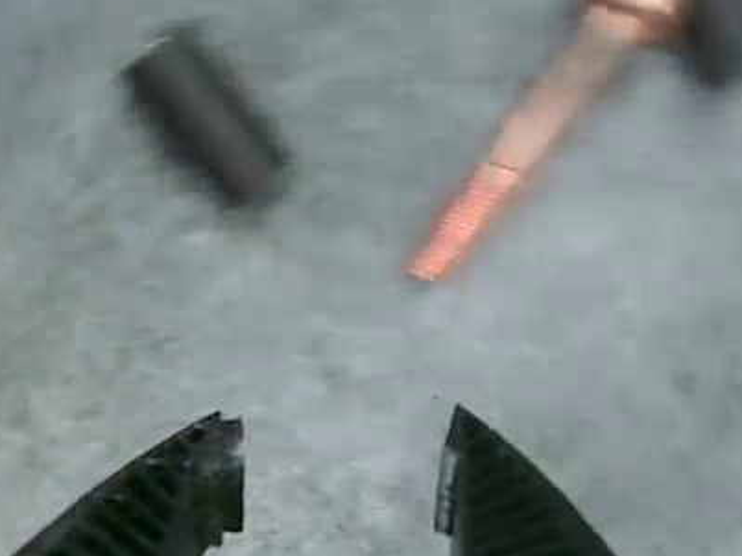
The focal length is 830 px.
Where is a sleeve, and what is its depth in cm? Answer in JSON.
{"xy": [205, 117], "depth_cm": 16.8}
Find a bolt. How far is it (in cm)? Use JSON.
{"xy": [534, 119], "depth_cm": 17.3}
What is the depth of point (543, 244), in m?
0.183
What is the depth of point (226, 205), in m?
0.178
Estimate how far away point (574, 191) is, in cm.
17.9
